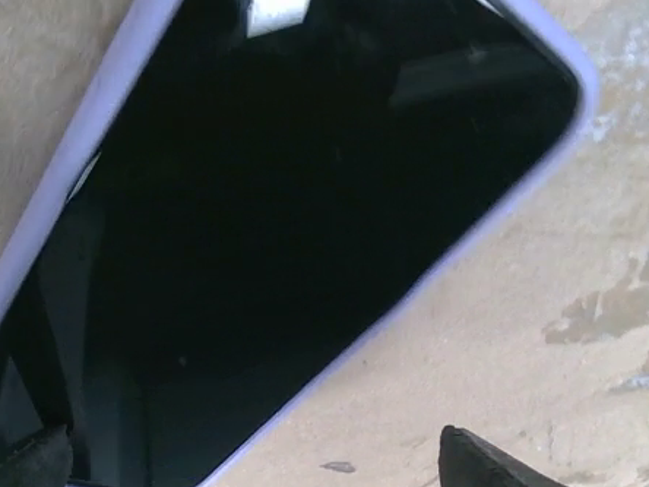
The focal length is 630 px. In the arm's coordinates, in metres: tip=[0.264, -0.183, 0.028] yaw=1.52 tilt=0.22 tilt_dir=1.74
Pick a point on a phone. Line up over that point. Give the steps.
Phone: at (322, 119)
Where the gripper would land: (242, 386)
Error right in the image ~ 0.016 m
Error up in the image ~ 0.072 m
Image right, in the arm's axes = (cos(yaw), sin(yaw)) = (cos(1.52), sin(1.52)) = (0.051, 0.999)
Image up, in the arm's axes = (-sin(yaw), cos(yaw)) = (-0.999, 0.051)
Move = error right * image right + error up * image up = 0.016 * (0.051, 0.999) + 0.072 * (-0.999, 0.051) = (-0.071, 0.020) m
New position = tip + move = (0.264, -0.183) + (-0.071, 0.020) = (0.193, -0.163) m
Length of the move = sqrt((-0.071)**2 + 0.020**2) = 0.074 m
Lined up before moving (within 0.02 m)? 0.074 >= 0.02, so no
